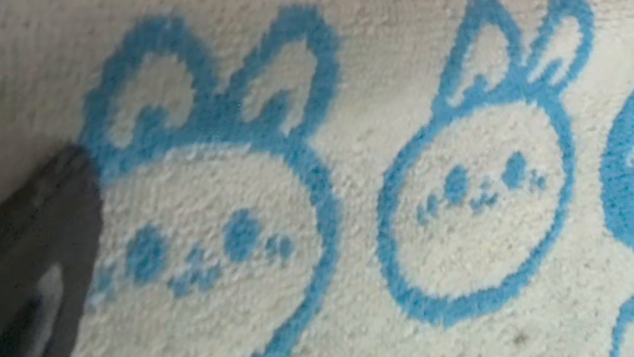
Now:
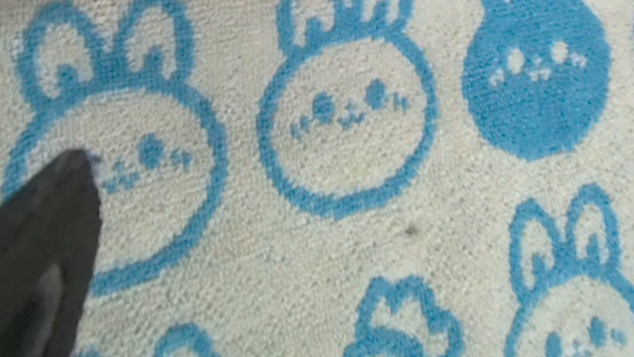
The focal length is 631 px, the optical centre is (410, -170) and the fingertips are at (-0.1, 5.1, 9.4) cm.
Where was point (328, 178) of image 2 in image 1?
[447, 275]
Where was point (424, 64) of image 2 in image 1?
[569, 136]
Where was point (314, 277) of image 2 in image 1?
out of view
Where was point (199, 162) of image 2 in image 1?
[302, 254]
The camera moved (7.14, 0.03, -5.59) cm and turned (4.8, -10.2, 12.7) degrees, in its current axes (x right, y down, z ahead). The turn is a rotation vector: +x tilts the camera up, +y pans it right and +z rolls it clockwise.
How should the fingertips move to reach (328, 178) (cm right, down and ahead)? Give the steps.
In image 1: (447, 275)
Lens distortion: small
With the camera's turn undone = (447, 275) rotated by (-4.8, 10.2, -12.7) degrees = (684, 346)
Shift in x = 684 - 328 = 356 px
Pixels from centre = 684 - 410 = 274 px
Depth = (focal length * move right - pixels from centre * move ahead) / shift = (631 * 7.14 - 274 * (-5.59)) / 356 = (4505.34 - (-1531.66)) / 356 = 6037 / 356 = 17.0 cm
Right of the camera: about -2.2 cm
Down from the camera: about 8.8 cm
From the fingertips = (right, down, depth) - fingertips = (-2.2, 8.8, 17.0) - (-0.1, 5.1, 9.4) = (-2.1, 3.7, 7.6) cm
Between the fingers? no
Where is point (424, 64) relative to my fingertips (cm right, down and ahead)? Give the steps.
In image 1: (569, 136)
Lens distortion: small
With the camera's turn undone = (569, 136) rotated by (-4.8, 10.2, -12.7) degrees = (785, 169)
Shift in x = 785 - 424 = 361 px
Pixels from centre = 785 - 410 = 375 px
Depth = (focal length * move right - pixels from centre * move ahead) / shift = (631 * 7.14 - 375 * (-5.59)) / 361 = (4505.34 - (-2096.25)) / 361 = 6601.59 / 361 = 18.3 cm
Right of the camera: about 0.4 cm
Down from the camera: about 6.3 cm
From the fingertips = (right, down, depth) - fingertips = (0.4, 6.3, 18.3) - (-0.1, 5.1, 9.4) = (0.5, 1.2, 8.9) cm
Between the fingers? no
